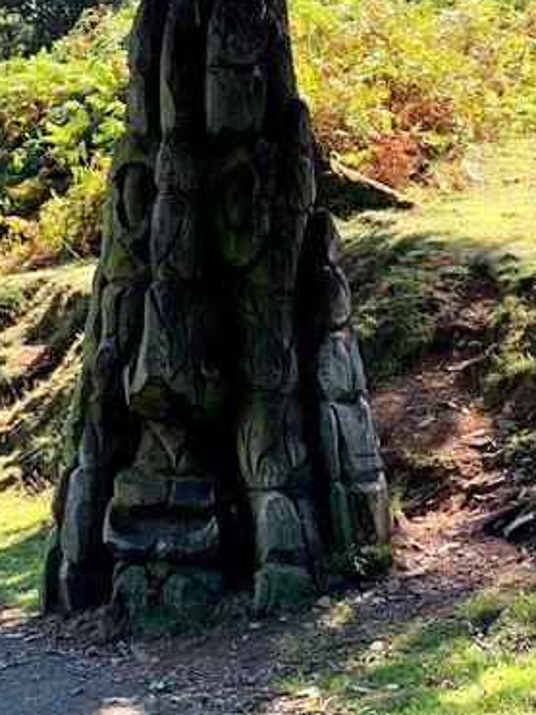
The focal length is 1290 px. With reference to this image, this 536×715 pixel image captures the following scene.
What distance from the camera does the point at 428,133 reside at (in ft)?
44.6

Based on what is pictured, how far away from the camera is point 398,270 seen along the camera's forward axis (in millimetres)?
10074

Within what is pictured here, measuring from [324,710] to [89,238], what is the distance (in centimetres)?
1083

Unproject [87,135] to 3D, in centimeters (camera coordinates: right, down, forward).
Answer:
(-249, -306, 1766)

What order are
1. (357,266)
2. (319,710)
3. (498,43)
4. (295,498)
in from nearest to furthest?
(319,710) < (295,498) < (357,266) < (498,43)

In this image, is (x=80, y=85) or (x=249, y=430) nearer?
(x=249, y=430)

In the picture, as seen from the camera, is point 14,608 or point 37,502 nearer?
point 14,608

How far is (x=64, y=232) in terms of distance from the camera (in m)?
15.7

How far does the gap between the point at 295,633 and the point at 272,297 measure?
1783 millimetres

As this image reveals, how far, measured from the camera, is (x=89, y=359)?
7.43m

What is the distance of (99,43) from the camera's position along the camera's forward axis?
68.8 ft

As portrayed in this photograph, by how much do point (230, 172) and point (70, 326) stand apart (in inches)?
263

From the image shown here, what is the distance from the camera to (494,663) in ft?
18.1

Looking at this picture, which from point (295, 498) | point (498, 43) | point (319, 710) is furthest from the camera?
point (498, 43)

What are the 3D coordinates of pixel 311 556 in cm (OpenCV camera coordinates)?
(22, 102, 673)

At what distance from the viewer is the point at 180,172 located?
22.4 ft

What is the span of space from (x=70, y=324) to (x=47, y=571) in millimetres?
6200

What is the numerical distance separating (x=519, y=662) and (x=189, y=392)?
7.54 feet

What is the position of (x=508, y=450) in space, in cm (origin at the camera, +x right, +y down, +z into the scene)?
(141, 54, 769)

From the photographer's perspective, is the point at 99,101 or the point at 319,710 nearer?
the point at 319,710

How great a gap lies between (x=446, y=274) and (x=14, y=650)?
4494mm

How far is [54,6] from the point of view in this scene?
40908 mm

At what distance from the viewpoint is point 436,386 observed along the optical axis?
29.0 feet
